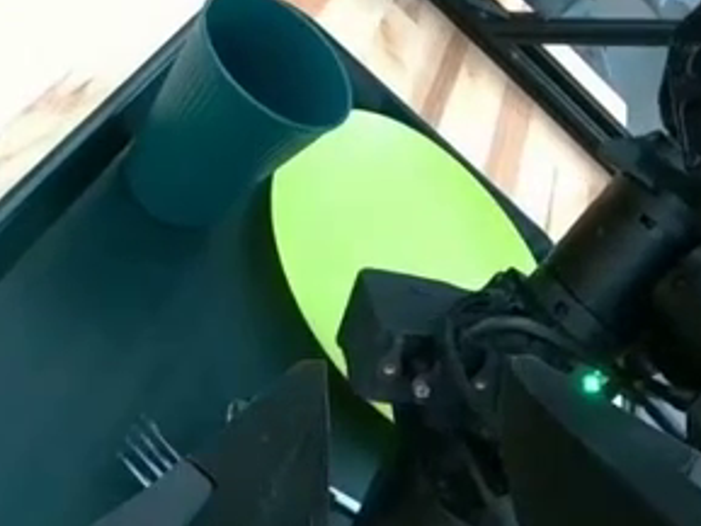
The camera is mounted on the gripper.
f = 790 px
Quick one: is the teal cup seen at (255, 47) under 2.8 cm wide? no
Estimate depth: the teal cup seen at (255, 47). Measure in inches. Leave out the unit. 15.3
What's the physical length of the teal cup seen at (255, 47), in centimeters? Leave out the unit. 11.9
